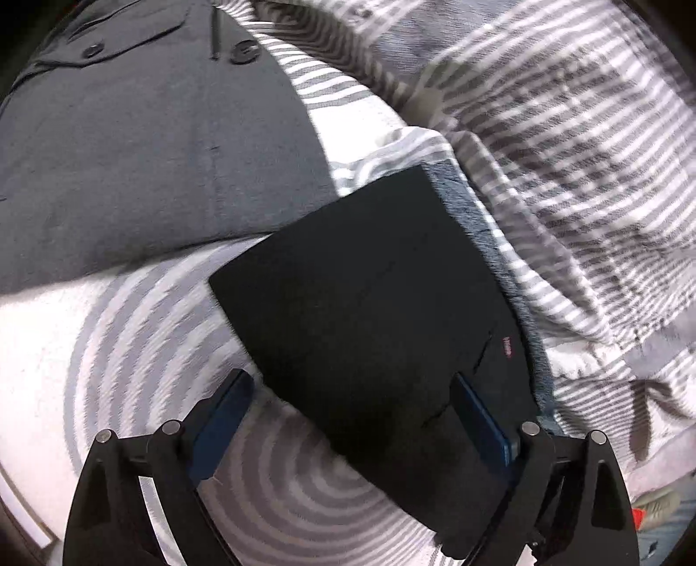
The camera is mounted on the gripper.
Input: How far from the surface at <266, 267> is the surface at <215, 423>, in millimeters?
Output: 82
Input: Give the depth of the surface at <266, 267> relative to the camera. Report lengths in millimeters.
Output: 134
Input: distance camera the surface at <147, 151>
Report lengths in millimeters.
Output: 100
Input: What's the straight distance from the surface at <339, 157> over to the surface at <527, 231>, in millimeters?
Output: 190
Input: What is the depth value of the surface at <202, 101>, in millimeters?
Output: 118
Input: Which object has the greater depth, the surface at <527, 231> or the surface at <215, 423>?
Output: surface at <527, 231>
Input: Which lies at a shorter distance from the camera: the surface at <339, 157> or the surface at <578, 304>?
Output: surface at <339, 157>
